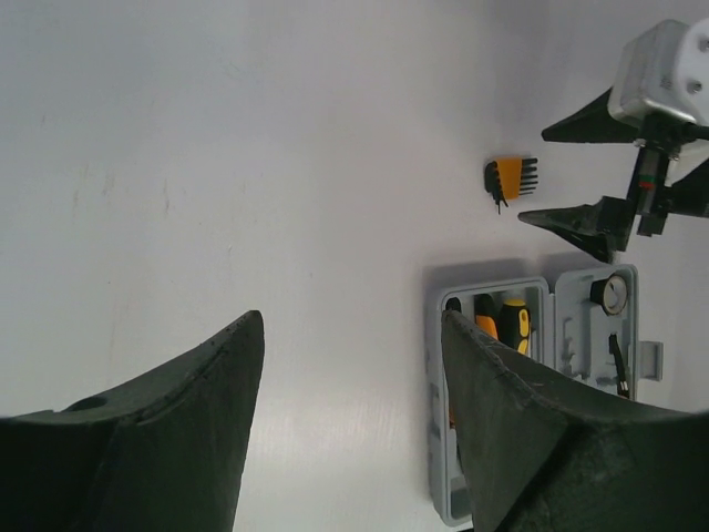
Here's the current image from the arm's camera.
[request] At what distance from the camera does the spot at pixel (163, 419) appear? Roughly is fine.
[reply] Close to 0.07 metres.
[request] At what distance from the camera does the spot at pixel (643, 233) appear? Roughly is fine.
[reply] Close to 0.30 metres.
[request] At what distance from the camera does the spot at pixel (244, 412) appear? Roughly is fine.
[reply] Close to 0.12 metres.
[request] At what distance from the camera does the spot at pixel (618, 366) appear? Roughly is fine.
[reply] Close to 0.45 metres.
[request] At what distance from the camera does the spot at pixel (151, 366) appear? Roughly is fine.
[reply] Close to 0.27 metres.
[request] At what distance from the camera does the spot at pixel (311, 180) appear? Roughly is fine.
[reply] Close to 0.31 metres.
